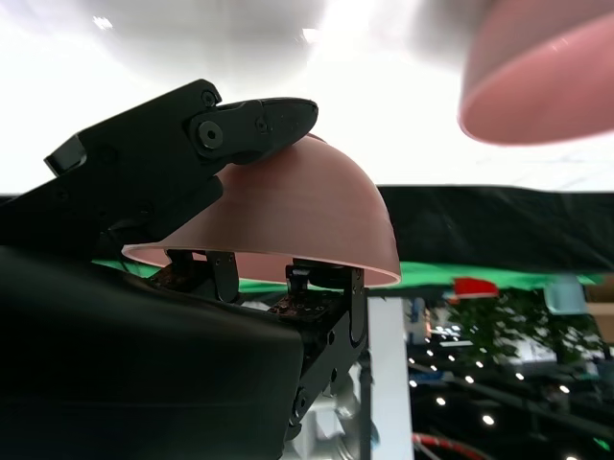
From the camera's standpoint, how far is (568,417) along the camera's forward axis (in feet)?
14.237

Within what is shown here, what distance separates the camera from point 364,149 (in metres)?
0.389

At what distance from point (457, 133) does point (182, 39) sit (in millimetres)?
262

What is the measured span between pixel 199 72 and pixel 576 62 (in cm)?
22.9

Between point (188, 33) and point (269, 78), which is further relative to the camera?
point (269, 78)

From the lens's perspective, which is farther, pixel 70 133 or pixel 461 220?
pixel 461 220

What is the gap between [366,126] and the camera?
336 millimetres

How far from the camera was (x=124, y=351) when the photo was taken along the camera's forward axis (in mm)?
58

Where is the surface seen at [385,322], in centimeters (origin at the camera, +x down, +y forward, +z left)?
(50.3, 211.0, -42.1)

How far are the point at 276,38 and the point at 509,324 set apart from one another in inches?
154.32

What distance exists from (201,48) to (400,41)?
11.7cm

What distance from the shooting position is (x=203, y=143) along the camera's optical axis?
0.086 metres

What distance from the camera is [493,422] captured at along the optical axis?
4.733 meters

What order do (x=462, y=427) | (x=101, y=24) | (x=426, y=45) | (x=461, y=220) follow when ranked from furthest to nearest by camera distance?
(x=462, y=427), (x=461, y=220), (x=426, y=45), (x=101, y=24)

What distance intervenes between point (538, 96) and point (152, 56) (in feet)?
0.771

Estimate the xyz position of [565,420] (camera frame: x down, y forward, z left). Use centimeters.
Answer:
(218.8, 434.3, -297.4)

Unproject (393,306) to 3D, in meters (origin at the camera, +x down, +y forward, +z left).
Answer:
(0.410, 2.103, -0.467)

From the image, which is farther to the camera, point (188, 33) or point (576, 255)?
point (576, 255)

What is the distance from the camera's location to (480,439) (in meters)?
4.613

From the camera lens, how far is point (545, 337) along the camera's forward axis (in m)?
3.458

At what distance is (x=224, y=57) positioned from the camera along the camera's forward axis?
0.742ft

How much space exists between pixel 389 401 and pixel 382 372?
6.19 inches

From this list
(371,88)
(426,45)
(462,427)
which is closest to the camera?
(426,45)
